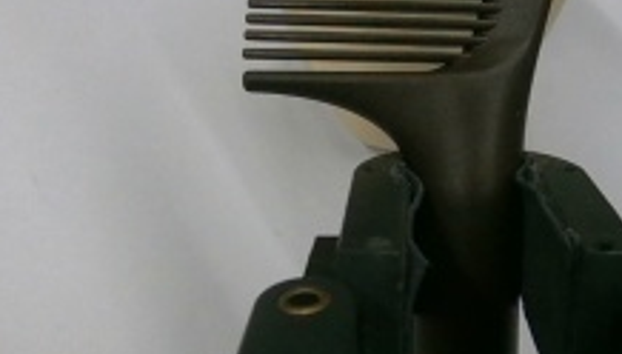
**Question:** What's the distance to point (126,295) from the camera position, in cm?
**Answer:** It's 22.7 centimeters away.

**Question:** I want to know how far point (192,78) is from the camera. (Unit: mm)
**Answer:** Roughly 260 millimeters.

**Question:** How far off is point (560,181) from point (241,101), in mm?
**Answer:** 181 millimeters or so.

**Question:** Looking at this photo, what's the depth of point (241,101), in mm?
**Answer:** Its depth is about 255 millimeters.

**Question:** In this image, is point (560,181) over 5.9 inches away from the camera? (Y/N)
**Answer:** N.

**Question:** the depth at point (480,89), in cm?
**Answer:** 9.2 centimeters or so.

